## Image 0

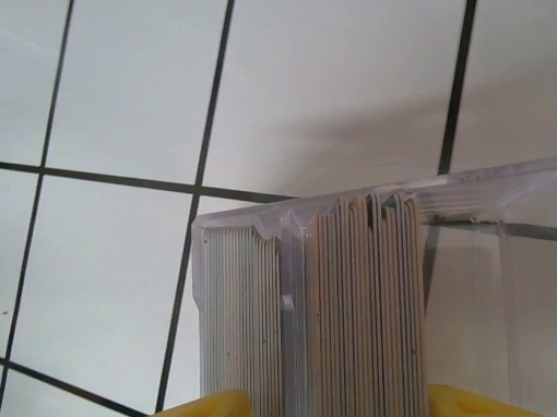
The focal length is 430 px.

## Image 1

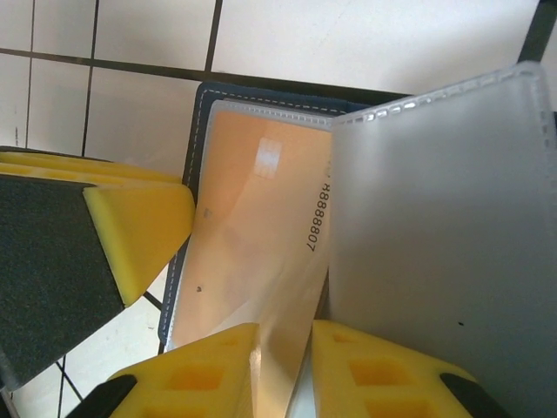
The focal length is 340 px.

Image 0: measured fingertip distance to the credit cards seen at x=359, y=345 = 2 cm.
